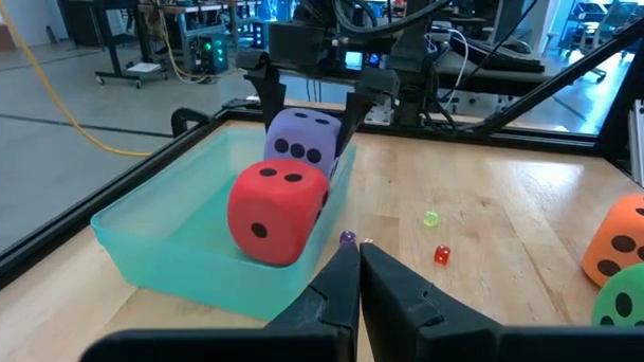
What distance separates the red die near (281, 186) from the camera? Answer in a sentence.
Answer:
The distance from the camera to the red die near (281, 186) comes out to 308 millimetres.
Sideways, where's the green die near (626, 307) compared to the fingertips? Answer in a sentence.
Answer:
The side offset from the fingertips to the green die near (626, 307) works out to 206 millimetres right.
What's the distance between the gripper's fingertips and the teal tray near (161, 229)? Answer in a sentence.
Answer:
The gap between the jaw tips and the teal tray is about 320 millimetres.
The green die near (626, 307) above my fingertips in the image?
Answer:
No.
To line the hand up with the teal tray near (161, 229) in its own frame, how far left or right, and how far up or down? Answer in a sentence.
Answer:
The sideways and vertical offset from the gripper's axis to the teal tray near (161, 229) is 188 millimetres left and 106 millimetres down.
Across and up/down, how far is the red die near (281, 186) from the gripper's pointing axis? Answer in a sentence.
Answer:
The in-plane displacement from the gripper axis to the red die near (281, 186) amounts to 50 millimetres left and 43 millimetres down.
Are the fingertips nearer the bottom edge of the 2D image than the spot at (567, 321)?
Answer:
No.
